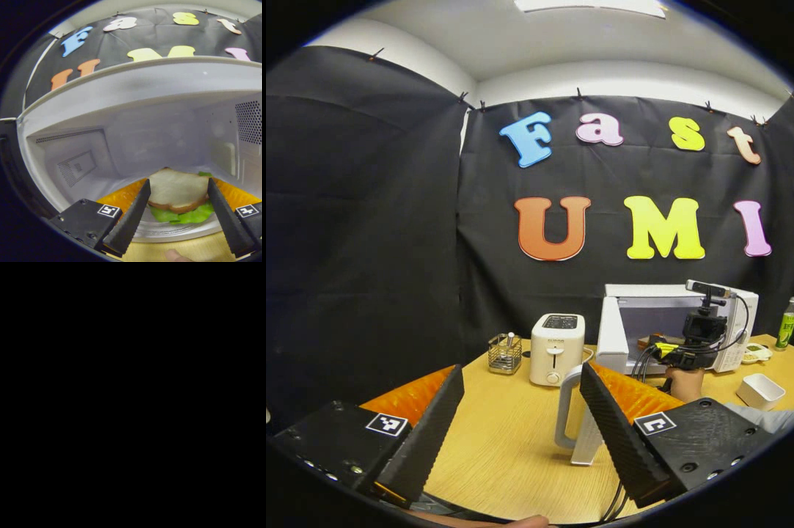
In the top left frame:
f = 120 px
Relative to the camera, point (194, 135) sits at a depth of 34.4 cm.
From where the picture was taken, point (131, 185) is about 13.6 cm away.
Of point (135, 78) and point (149, 162), the more distant from the viewpoint is point (149, 162).
From the lens, point (228, 193) is about 7.4 cm away.
Measured from the camera, point (228, 188) is 8.3 cm away.
Between point (228, 193) and point (228, 188), the distance is 1.3 cm.
Point (249, 205) lies at roughly 3.8 cm from the camera.
